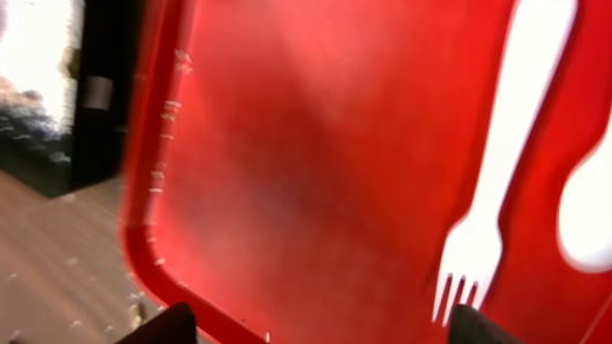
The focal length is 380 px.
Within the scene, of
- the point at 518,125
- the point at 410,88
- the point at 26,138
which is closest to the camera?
the point at 518,125

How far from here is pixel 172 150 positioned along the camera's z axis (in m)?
0.27

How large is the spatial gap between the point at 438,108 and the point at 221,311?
0.648 ft

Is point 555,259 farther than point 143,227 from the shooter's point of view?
No

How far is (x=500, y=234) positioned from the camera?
6.90 inches

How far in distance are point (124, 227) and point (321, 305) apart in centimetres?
15.9

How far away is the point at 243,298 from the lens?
256 mm

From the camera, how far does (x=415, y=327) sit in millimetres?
202

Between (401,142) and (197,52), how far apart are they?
146mm

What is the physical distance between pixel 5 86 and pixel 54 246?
0.500ft

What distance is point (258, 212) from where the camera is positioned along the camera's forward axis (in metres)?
0.24

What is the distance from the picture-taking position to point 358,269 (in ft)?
0.70

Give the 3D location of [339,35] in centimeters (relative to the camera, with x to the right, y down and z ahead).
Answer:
(1.8, -7.3, 20.3)

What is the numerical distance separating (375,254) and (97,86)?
8.50 inches

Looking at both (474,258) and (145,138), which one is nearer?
(474,258)

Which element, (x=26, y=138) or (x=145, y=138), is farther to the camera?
(x=26, y=138)

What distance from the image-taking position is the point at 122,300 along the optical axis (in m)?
0.32

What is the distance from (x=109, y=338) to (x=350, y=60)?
0.32 meters

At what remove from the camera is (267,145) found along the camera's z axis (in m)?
0.23

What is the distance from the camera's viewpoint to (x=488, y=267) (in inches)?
6.96

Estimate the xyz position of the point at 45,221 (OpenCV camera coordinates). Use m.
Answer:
(-0.244, 0.047, 0.362)

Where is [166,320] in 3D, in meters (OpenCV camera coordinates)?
(-0.029, 0.031, 0.081)

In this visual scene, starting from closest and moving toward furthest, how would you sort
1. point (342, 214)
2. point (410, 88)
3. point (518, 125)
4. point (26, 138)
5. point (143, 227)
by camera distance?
point (518, 125)
point (410, 88)
point (342, 214)
point (143, 227)
point (26, 138)
